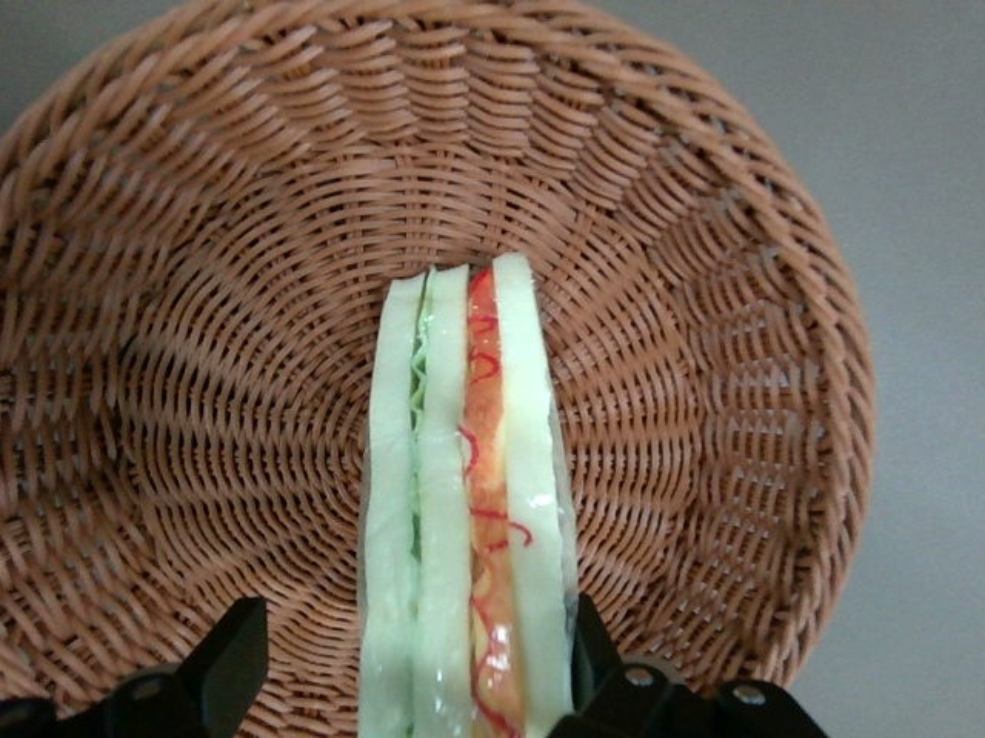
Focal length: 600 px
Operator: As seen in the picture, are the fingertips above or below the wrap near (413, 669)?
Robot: above
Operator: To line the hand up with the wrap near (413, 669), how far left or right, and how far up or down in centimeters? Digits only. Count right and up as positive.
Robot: -0.8, -1.6
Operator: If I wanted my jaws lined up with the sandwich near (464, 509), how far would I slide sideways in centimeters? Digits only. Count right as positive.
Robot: +0.4
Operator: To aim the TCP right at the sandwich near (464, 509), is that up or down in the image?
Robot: up
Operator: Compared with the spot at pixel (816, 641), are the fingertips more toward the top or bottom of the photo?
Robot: top
